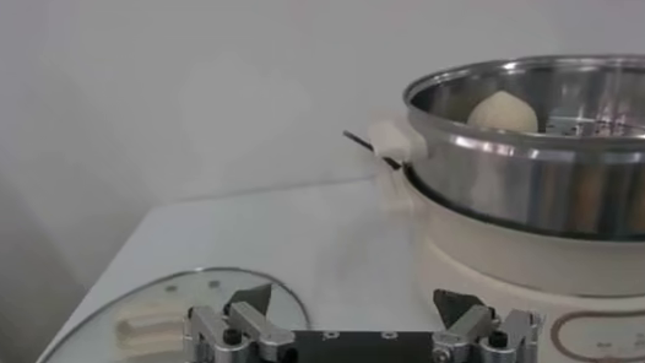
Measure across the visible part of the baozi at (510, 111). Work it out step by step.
Physical size: about 5.9 cm
Opposite edges: (475, 107), (535, 114)
Apparent size = sqrt((535 - 475)^2 + (114 - 107)^2) = 60 px
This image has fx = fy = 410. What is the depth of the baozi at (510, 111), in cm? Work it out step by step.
Depth = focal length * physical size / apparent size = 410 * 5.9 / 60 = 40.3 cm
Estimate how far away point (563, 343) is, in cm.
30.4
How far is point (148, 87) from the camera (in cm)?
63.0
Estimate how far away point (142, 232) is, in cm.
63.4
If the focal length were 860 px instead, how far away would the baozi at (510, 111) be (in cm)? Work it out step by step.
Depth = focal length * physical size / apparent size = 860 * 5.9 / 60 = 84.6 cm
